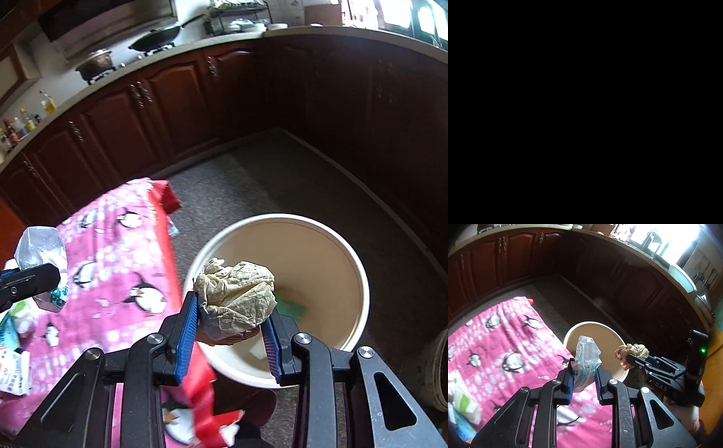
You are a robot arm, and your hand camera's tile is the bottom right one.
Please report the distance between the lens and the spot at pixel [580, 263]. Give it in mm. I'd say 1006 mm.
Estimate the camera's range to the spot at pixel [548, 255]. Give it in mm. Around 935 mm.
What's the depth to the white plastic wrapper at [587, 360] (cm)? Approximately 10.7 cm.
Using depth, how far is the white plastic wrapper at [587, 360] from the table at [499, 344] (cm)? It comes to 20.9 cm.
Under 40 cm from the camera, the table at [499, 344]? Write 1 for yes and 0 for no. 1
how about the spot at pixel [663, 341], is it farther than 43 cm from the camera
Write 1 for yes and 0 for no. 1
